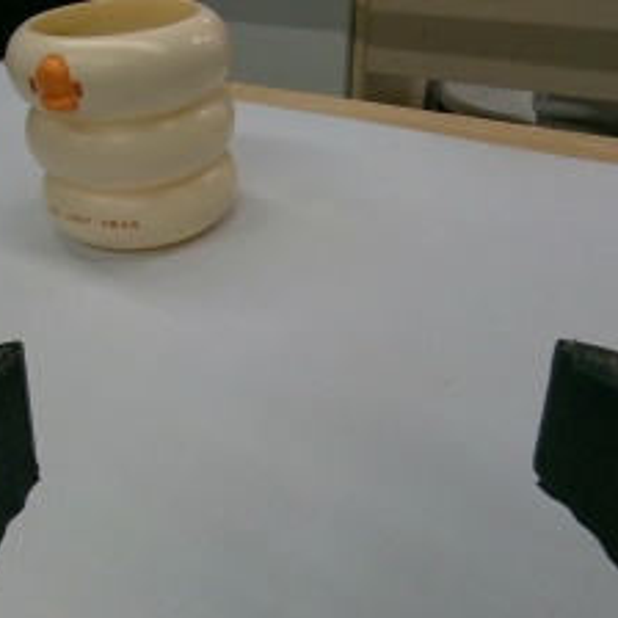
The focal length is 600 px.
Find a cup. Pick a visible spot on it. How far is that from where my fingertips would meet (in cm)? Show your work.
Where the fingertips would meet: pixel (280, 365), depth: about 11.2 cm
Cup: pixel (120, 62), depth: about 24.2 cm
Ahead = object depth - fingertip depth = 24.2 - 11.2 = 13.0 cm
Right of the fingertips: about -5.4 cm
Down from the fingertips: about -11.5 cm
Straight-line distance = sqrt(ahead^2 + right^2 + down^2) = sqrt(13.0^2 + (-5.4)^2 + (-11.5)^2) = 18.2 cm
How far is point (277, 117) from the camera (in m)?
0.433
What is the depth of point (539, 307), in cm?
24.7
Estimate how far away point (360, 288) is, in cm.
26.6
